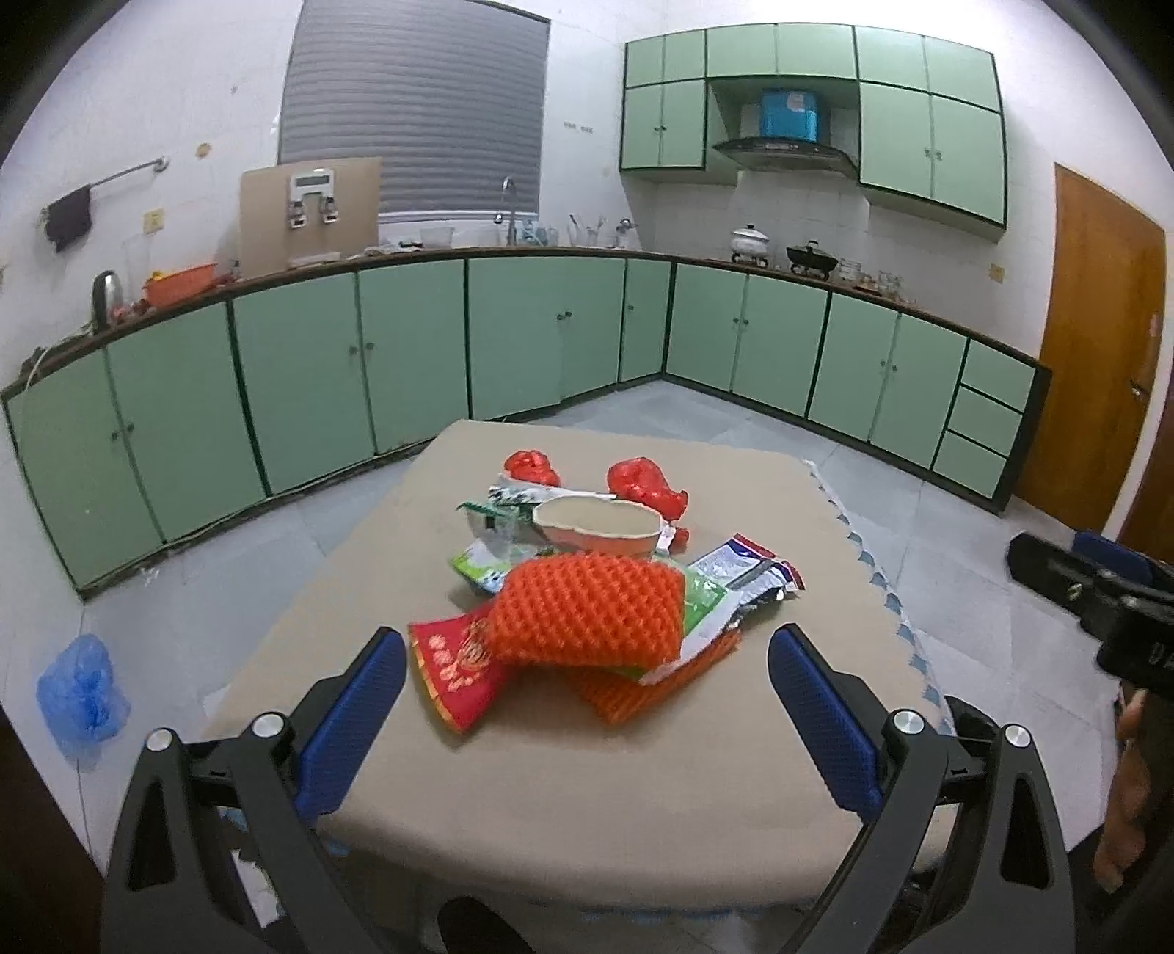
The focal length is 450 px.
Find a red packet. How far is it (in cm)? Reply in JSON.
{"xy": [456, 668], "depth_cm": 26.9}
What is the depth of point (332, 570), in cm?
37.5
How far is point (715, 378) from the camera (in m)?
2.374
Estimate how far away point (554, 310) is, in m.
1.816
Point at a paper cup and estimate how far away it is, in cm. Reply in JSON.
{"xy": [595, 525], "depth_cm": 28.4}
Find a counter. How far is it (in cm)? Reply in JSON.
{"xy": [588, 808], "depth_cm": 21.5}
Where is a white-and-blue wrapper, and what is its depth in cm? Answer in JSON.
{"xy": [749, 573], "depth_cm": 36.0}
